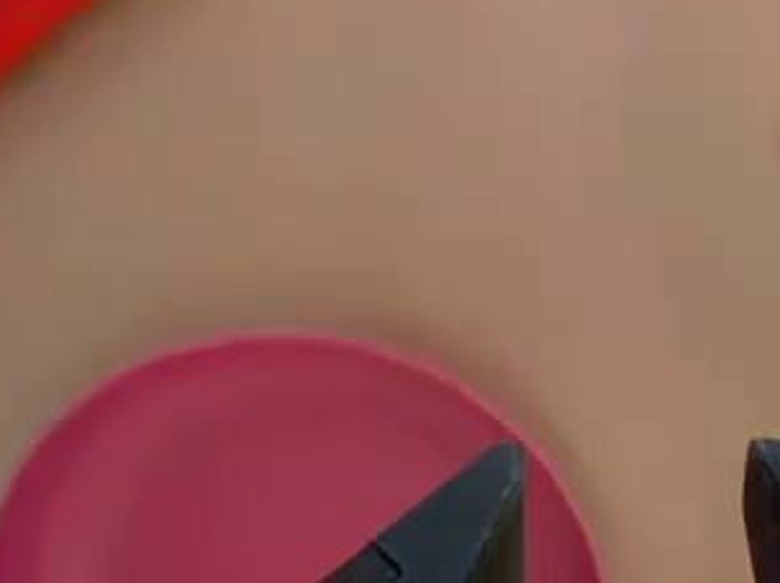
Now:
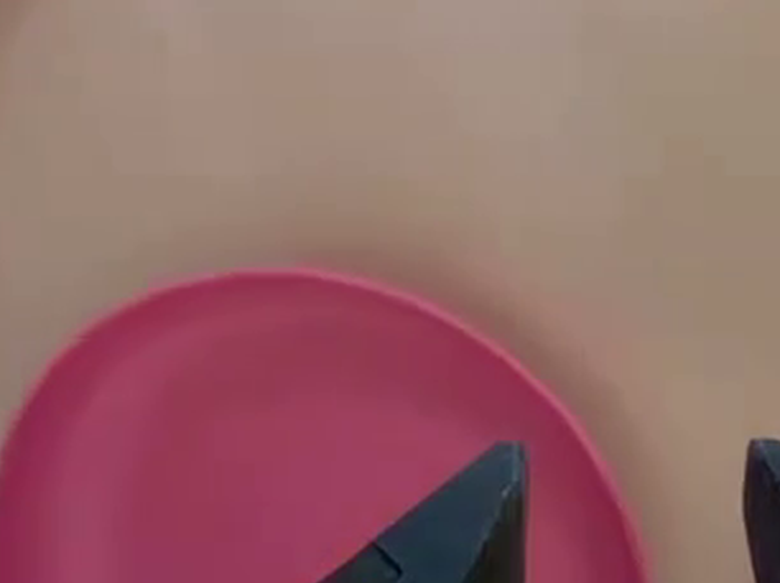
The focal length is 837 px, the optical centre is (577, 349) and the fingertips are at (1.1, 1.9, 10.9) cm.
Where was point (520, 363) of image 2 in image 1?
[505, 417]
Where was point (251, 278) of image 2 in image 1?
[260, 343]
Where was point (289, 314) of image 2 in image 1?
[297, 370]
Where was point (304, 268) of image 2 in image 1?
[309, 334]
